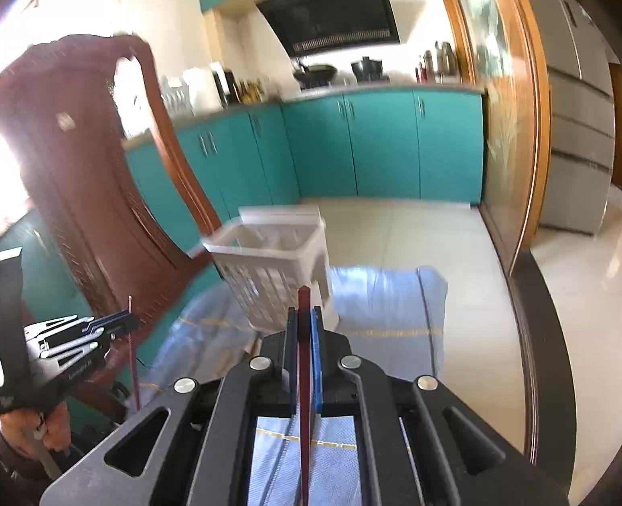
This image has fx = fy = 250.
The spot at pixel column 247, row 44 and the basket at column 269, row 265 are 198.8 cm apart.
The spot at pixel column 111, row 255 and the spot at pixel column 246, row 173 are 88.2 cm apart.
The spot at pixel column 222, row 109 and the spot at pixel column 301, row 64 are 74.6 cm apart.
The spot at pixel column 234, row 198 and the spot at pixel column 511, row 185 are 117.9 cm apart.
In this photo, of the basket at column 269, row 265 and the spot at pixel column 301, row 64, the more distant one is the spot at pixel column 301, row 64.
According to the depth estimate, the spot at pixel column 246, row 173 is 106.8 cm from the camera.
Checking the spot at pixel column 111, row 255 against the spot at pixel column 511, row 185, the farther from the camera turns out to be the spot at pixel column 511, row 185.
